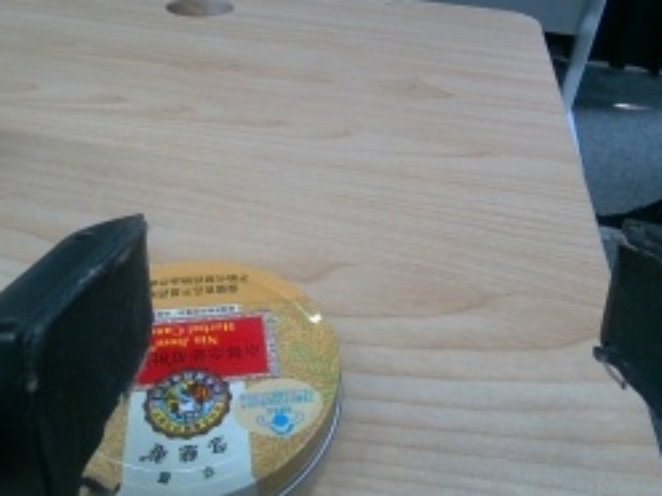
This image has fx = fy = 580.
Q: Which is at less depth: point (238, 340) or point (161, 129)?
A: Point (238, 340).
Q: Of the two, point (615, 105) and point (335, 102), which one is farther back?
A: Point (615, 105).
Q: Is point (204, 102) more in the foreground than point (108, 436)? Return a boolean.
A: False
